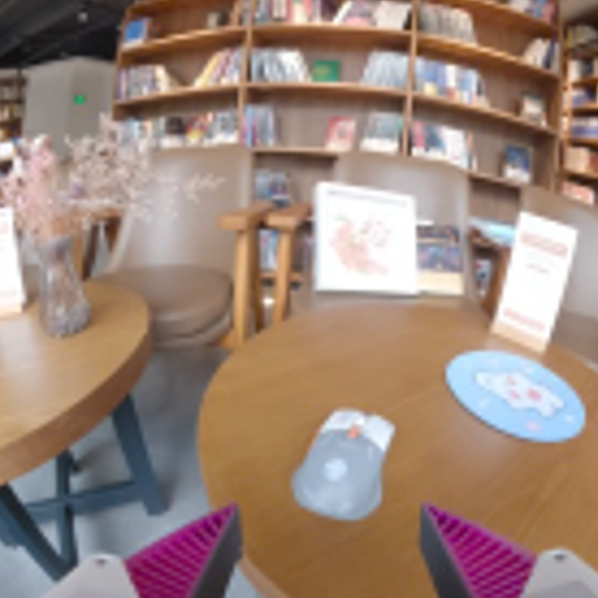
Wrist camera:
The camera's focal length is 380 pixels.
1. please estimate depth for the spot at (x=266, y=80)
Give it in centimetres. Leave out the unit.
178.7
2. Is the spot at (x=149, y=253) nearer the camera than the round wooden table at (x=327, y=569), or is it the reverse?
round wooden table at (x=327, y=569)
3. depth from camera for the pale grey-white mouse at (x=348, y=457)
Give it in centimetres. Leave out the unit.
26.6
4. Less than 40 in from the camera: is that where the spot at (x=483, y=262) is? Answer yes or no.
no
